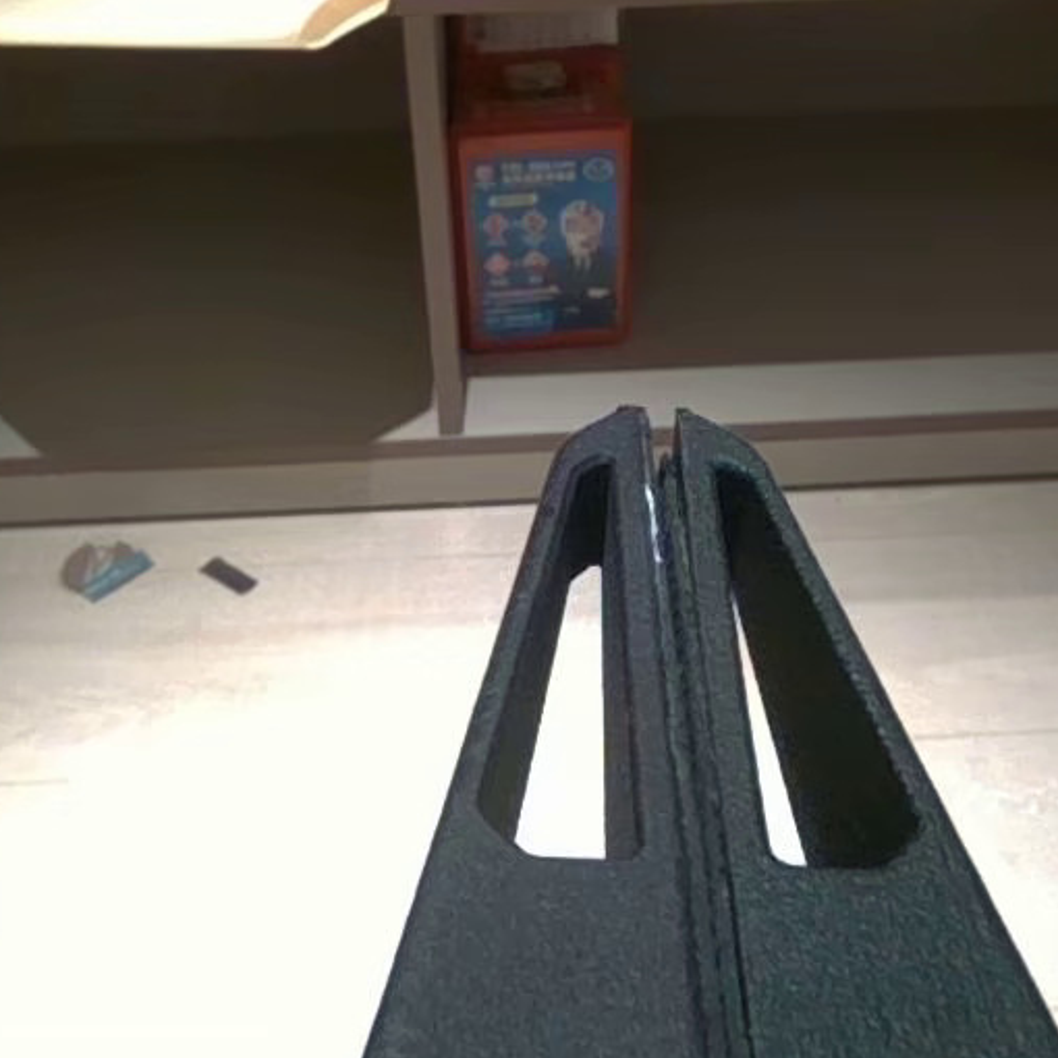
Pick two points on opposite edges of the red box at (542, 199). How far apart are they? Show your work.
Physical span ≈ 22.9 cm
Edge pixels: (542, 52), (542, 347)
Span in pixels = 347 - 52 = 295 px
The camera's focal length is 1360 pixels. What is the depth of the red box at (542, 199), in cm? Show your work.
Depth = focal length · physical span / span in pixels = 1360 · 22.9 / 295 = 105.6 cm
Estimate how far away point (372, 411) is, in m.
1.065
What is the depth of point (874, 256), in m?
1.204
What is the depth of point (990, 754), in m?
0.907
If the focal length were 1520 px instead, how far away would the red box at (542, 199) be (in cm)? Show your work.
Depth = focal length · physical span / span in pixels = 1520 · 22.9 / 295 = 118.0 cm
